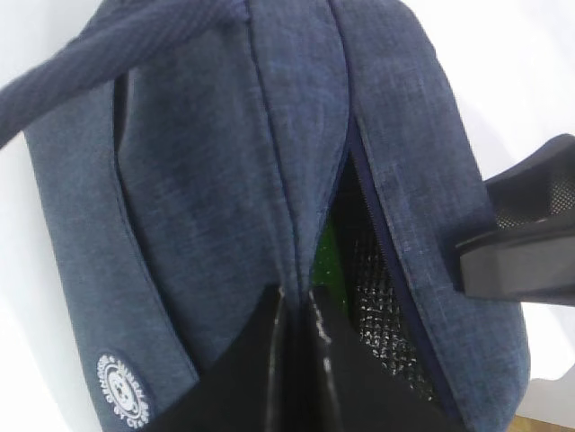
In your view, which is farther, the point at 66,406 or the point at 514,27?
the point at 514,27

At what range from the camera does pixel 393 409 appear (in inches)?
2.77

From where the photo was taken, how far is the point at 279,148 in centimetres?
10.6

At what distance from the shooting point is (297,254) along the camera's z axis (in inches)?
4.23

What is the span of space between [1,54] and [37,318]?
5.24 inches

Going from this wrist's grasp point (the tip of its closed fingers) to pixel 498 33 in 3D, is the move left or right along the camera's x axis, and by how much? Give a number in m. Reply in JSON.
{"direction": "right", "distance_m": 0.204}

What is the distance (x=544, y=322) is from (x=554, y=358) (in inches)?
1.36

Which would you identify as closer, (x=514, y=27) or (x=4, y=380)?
(x=4, y=380)

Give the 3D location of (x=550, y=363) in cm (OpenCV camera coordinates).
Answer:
(24.0, 14.8, 40.7)

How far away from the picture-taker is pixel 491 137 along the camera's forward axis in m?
0.404

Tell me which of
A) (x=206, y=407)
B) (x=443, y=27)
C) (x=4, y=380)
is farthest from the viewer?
(x=443, y=27)

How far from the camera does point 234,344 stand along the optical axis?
0.310ft

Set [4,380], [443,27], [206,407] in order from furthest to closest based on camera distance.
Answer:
[443,27]
[4,380]
[206,407]

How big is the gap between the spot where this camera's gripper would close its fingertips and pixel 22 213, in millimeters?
169

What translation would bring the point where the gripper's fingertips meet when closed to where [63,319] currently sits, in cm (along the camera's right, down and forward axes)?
(-11.5, 2.7, 10.3)

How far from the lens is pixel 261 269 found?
0.375 ft

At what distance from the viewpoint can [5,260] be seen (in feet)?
0.705

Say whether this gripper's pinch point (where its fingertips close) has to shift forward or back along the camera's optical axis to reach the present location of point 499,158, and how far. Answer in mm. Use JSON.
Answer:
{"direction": "forward", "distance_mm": 283}

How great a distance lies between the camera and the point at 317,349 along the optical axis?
0.094 metres

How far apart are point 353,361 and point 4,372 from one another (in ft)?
0.641

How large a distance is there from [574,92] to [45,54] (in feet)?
1.683

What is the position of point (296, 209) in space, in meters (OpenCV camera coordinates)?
(0.002, 0.002, 0.107)

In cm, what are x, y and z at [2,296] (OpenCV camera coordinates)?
(-13.6, 4.5, 21.2)

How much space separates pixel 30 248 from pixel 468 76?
1.204ft

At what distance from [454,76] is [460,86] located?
0.036 ft

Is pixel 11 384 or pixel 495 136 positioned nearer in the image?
pixel 11 384

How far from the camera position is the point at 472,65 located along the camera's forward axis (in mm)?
406
